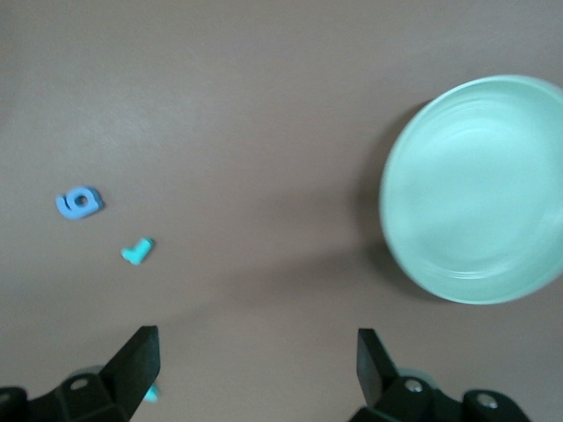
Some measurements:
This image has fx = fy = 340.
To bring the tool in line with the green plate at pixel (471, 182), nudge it right.
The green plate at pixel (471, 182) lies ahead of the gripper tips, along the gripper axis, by 152 millimeters.
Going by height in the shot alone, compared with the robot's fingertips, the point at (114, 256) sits higher.
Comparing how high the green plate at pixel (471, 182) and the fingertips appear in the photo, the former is higher.
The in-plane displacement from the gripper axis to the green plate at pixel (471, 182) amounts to 184 millimeters right and 70 millimeters up.
